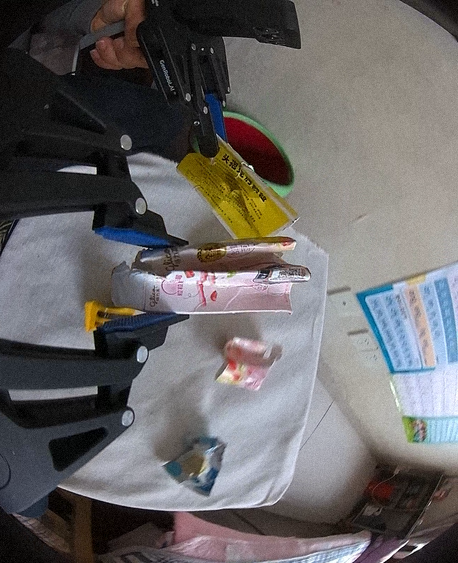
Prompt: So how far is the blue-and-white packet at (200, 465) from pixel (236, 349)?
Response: roughly 6.5 inches

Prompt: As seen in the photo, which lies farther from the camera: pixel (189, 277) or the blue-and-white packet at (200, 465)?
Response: That would be the blue-and-white packet at (200, 465).

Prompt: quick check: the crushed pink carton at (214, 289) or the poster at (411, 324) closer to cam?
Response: I'd say the crushed pink carton.

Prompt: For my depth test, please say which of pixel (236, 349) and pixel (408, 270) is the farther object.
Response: I'd go with pixel (408, 270).

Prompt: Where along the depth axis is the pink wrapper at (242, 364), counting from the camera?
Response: The pink wrapper at (242, 364) sits about 9.9 inches away.

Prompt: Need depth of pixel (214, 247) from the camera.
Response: I'd estimate 4.1 inches.

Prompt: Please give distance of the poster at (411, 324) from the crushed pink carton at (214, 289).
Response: Somewhere around 25.2 inches.

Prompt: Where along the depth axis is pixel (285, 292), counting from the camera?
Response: It's 4.7 inches away.

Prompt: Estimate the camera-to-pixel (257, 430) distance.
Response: 10.7 inches, roughly.

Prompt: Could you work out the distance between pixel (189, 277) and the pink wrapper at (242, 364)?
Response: About 7.4 inches apart.

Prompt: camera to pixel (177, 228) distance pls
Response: Looks like 11.5 inches.

